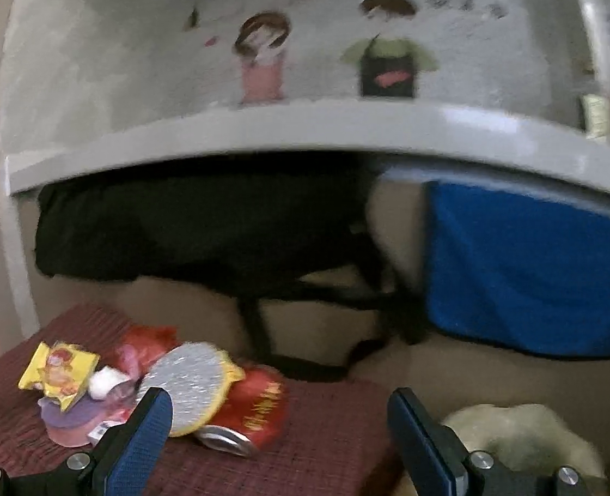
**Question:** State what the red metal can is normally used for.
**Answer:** Holding a drink

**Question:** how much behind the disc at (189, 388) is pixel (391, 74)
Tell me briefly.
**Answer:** Pixel (391, 74) is farther from the camera than the disc at (189, 388) by 543mm.

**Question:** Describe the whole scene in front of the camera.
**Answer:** A small pile of items, including a red can, a yellow packet and a round silvery disc with a yellow edge, sits on a dark red fabric surface. Behind it hang a black bag-like item with straps and a blue piece of fabric, below a pale curved edge. Above that is a grey surface with cartoon figures on it.

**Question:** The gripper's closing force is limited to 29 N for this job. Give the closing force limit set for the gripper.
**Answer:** 29 N

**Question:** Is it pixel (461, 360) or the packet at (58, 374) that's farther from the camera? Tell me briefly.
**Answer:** Of pixel (461, 360) and the packet at (58, 374), the one with the larger depth is pixel (461, 360).

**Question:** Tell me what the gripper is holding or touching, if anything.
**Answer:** The gripper is open and does not appear to be holding anything.

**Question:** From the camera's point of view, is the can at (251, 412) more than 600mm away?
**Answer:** no

